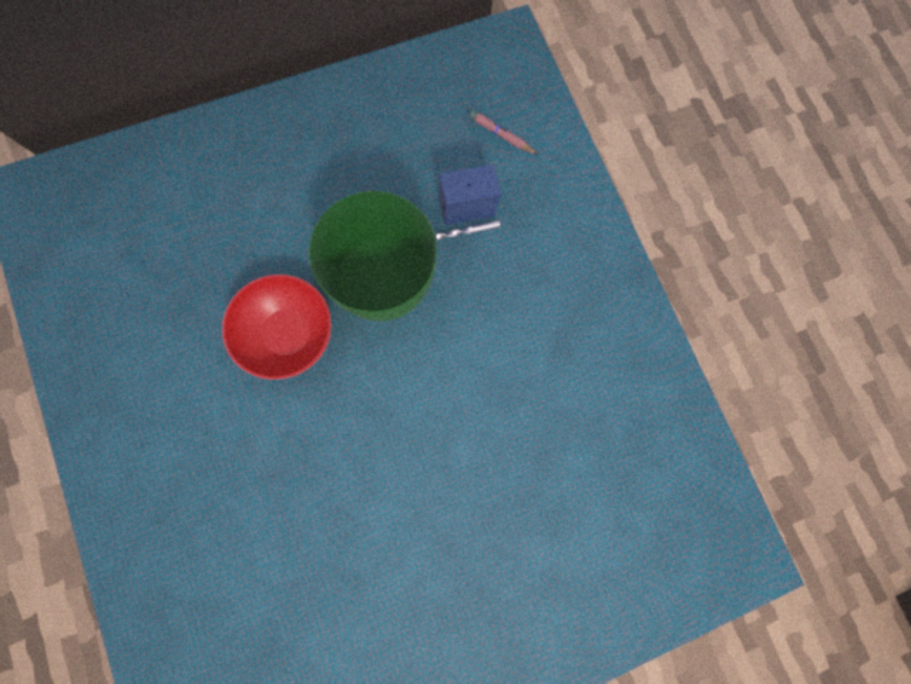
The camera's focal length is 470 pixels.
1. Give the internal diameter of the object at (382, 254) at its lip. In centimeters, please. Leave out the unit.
15.8
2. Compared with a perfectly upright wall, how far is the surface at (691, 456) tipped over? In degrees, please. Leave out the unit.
90
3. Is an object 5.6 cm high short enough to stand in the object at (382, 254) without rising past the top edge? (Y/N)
Y.
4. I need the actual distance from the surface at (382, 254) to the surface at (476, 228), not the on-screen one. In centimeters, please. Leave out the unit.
14.9
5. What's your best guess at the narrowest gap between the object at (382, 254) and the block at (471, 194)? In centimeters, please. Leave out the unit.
4.9
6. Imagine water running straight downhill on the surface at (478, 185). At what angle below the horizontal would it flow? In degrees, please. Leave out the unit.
0
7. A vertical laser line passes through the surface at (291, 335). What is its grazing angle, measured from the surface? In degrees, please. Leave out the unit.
90
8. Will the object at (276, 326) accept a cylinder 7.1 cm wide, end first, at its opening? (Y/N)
Y.
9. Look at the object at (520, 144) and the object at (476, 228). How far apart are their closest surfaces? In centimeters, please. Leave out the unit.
12.7
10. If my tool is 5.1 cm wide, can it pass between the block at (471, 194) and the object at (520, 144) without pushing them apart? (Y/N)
Y.
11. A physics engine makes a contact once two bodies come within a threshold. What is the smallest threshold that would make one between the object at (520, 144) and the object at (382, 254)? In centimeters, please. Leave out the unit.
22.7
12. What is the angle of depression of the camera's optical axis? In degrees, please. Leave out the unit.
80
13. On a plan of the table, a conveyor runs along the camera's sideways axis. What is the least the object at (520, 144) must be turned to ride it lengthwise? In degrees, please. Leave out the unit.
33
